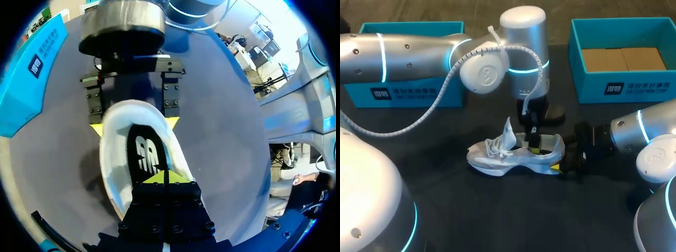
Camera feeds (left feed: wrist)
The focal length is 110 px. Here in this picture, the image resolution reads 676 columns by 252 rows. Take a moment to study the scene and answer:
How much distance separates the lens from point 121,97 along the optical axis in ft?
0.61

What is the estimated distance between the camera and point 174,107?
14.0 centimetres

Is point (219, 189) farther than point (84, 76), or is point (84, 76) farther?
point (219, 189)

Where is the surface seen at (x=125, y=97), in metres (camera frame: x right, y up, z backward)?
(-0.076, 0.058, -0.189)

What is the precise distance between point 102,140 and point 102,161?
19 mm

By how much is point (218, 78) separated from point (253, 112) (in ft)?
0.52

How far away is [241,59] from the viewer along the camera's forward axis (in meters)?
1.45

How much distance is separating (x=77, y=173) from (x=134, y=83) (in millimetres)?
204

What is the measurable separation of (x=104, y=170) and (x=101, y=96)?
9.6 cm

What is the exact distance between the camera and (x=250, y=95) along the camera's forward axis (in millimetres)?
286

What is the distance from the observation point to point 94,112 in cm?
12.3

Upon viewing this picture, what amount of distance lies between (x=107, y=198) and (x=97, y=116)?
14.3 centimetres

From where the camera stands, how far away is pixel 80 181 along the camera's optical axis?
13.9 cm

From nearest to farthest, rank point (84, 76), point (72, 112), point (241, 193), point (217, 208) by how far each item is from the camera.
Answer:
point (84, 76)
point (72, 112)
point (217, 208)
point (241, 193)

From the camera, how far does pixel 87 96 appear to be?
11.4cm

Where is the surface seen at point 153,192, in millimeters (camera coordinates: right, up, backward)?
(-10, -48, -74)

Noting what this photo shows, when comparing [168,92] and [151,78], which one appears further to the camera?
[151,78]

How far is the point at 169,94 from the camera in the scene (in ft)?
0.44

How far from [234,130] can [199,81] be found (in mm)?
146

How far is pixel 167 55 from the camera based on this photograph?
10.5cm

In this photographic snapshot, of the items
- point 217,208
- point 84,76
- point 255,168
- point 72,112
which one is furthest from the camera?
point 255,168

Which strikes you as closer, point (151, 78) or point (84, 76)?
point (84, 76)

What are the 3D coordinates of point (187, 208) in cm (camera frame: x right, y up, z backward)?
(1.4, -5.4, -6.0)
